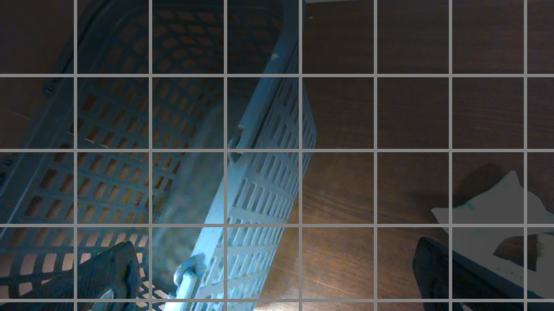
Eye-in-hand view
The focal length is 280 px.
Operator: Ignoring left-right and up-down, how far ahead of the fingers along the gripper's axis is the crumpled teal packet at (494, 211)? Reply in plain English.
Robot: Measured along the approach axis, the fingertips are short of the crumpled teal packet at (494, 211) by 21.6 cm.
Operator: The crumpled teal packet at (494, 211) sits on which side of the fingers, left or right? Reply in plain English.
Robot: The crumpled teal packet at (494, 211) lies to the gripper's right.
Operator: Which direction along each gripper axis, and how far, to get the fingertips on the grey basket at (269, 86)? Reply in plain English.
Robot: Relative to the jaws and in their own frame, the grey basket at (269, 86) is 0.6 cm left, 2.6 cm up and 14.4 cm forward.
